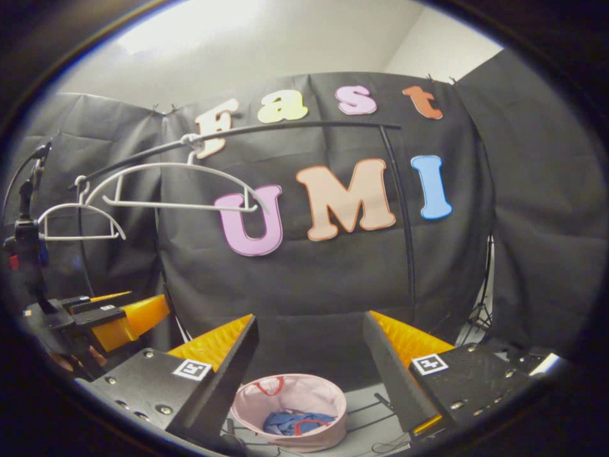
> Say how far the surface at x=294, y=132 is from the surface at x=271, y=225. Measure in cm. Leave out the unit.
45.1
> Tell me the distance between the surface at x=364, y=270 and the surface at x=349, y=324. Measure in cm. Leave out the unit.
26.3
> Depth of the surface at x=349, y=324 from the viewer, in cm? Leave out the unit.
71.6
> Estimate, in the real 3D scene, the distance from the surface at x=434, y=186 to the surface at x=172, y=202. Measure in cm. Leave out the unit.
111.8
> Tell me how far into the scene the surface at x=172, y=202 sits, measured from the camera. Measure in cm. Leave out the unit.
76.9
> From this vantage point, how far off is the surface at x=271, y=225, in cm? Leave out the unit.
74.8
